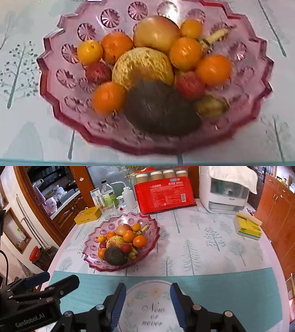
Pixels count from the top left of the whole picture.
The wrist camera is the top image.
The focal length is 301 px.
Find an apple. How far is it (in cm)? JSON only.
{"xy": [157, 34], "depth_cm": 35.9}
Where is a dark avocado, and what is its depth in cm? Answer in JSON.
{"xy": [160, 109], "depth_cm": 29.2}
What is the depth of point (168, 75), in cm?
34.4
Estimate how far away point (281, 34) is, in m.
0.476
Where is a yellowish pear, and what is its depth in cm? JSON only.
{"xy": [148, 67], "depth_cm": 33.3}
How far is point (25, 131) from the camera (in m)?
0.354
